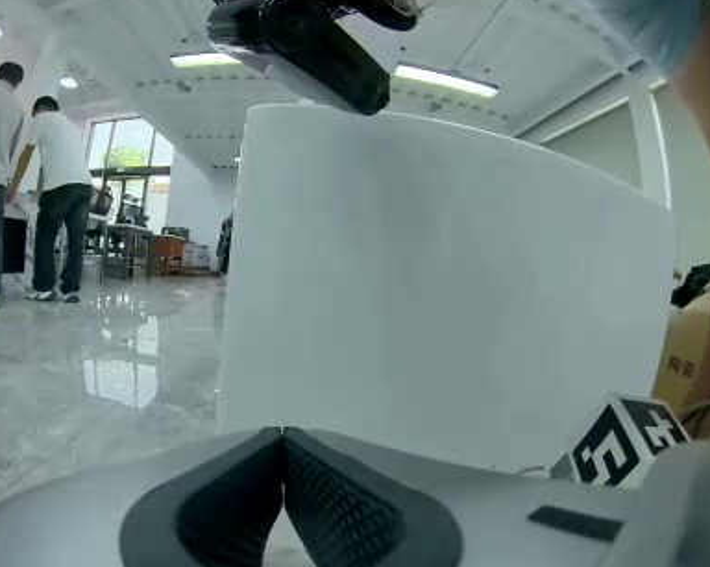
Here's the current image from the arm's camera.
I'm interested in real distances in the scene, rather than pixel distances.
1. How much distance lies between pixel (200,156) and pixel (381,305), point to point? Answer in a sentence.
It's about 18.6 feet.
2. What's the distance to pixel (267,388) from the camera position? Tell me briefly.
0.9 feet or so.
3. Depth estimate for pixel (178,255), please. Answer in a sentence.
It's roughly 14.0 feet from the lens.
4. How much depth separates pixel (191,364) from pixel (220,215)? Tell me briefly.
Approximately 12.4 feet.
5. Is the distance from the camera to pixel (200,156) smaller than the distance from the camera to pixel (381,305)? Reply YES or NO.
NO
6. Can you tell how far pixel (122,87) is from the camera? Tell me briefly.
Estimated at 8.2 feet.
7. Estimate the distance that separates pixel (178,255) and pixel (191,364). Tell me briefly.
About 14.1 feet, straight-line.
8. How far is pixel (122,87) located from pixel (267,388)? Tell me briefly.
About 15.4 feet apart.
